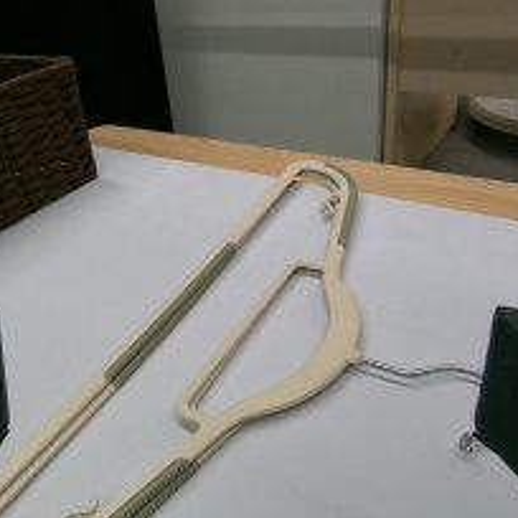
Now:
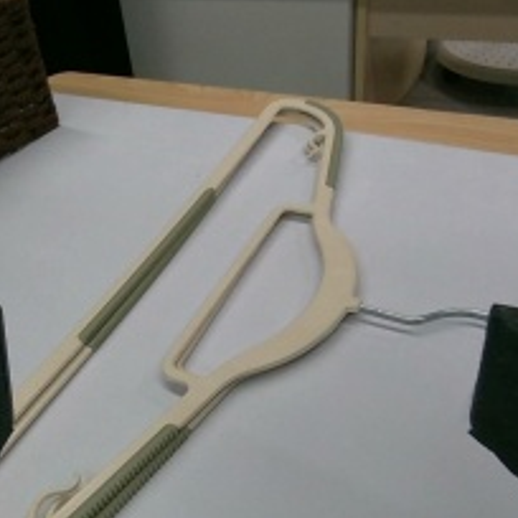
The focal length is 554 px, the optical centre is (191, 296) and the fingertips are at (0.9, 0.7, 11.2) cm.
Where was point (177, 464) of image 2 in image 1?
[186, 494]
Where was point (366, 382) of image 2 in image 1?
[363, 428]
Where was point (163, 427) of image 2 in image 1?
[175, 460]
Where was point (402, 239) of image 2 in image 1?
[405, 297]
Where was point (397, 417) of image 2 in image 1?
[390, 462]
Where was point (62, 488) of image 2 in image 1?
[81, 511]
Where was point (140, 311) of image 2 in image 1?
[161, 354]
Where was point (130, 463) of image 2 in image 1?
[143, 491]
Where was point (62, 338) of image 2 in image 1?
[88, 377]
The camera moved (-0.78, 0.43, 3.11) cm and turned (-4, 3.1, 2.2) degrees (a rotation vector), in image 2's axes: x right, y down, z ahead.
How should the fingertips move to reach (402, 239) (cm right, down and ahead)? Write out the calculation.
Same point in image 1: (405, 297)
Lens distortion: small
Corrected for the turn = (405, 297) rotated by (4, -3.1, -2.2) degrees = (371, 251)
Parallax in x = 371 − 402 = -31 px
Pixels from centre = 371 − 191 = 180 px
Depth = (focal length × move right − pixels from centre × move ahead) ÷ parallax = (554 × (-0.78) − 180 × 3.11) ÷ (-31) = (-432.12 − 559.8) ÷ (-31) = -991.92 ÷ (-31) = 32.0 cm
Right of the camera = (x − centre x) × depth ÷ focal length = (402 − 191) × 32.0 ÷ 554 = 12.2 cm
Down from the camera = (y − centre y) × depth ÷ focal length = (239 − 296) × 32.0 ÷ 554 = -3.3 cm
From the fingertips = (right, down, depth) − fingertips = (12.2, -3.3, 32.0) − (0.9, 0.7, 11.2) = (11.3, -4.0, 20.8) cm
Between the fingers? no
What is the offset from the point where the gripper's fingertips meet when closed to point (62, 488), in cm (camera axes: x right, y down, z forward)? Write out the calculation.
Same point in image 1: (81, 511)
Lens distortion: small
Corrected for the turn = (81, 511) rotated by (4, -3.1, -2.2) degrees = (60, 474)
Parallax in y = 474 − 488 = -14 px
Pixels from centre = 474 − 296 = 178 px
Depth = (focal length × move down − pixels from centre × move ahead) ÷ parallax = (554 × 0.43 − 178 × 3.11) ÷ (-14) = (238.22 − 553.58) ÷ (-14) = -315.36 ÷ (-14) = 22.5 cm
Right of the camera = (x − centre x) × depth ÷ focal length = (62 − 191) × 22.5 ÷ 554 = -5.2 cm
Down from the camera = (y − centre y) × depth ÷ focal length = (488 − 296) × 22.5 ÷ 554 = 7.8 cm
From the fingertips = (right, down, depth) − fingertips = (-5.2, 7.8, 22.5) − (0.9, 0.7, 11.2) = (-6.1, 7.1, 11.3) cm
Between the fingers? no
